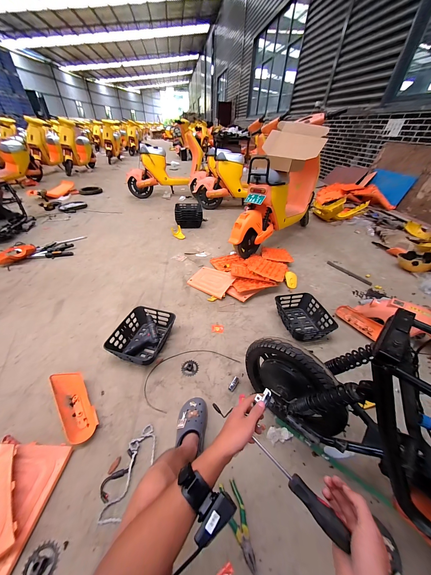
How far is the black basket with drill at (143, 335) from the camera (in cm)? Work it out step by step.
Edges: (153, 308), (124, 360)
True span ~ 32.6 cm
Apparent span = sqrt((153 - 124)**2 + (360 - 308)**2) = 60 px
Focal length ~ 200 px
Depth = focal length * true span / apparent span = 200 * 32.6 / 60 = 108.7 cm
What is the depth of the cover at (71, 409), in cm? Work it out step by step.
Edges: (61, 373), (83, 443)
True span ~ 31.1 cm
Apparent span = sqrt((83 - 61)**2 + (443 - 373)**2) = 73 px
Depth = focal length * true span / apparent span = 200 * 31.1 / 73 = 85.2 cm
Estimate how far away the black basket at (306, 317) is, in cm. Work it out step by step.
Edges: (284, 294), (318, 340)
True span ~ 35.7 cm
Apparent span = sqrt((318 - 284)**2 + (340 - 294)**2) = 57 px
Depth = focal length * true span / apparent span = 200 * 35.7 / 57 = 125.3 cm
